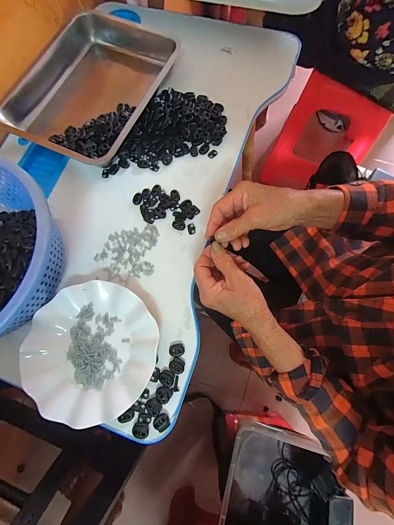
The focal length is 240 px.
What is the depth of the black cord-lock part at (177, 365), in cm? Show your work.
Edges: (177, 357), (177, 374)
True size ≈ 2.3 cm
Size in the image = 374 - 357 = 17 px
Distance from the camera = focal length * true size / size in the image = 240 * 2.3 / 17 = 32.5 cm
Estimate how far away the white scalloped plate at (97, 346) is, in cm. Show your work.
Edges: (89, 281), (89, 428)
True size ≈ 20.5 cm
Size in the image = 428 - 281 = 147 px
Distance from the camera = focal length * true size / size in the image = 240 * 20.5 / 147 = 33.5 cm
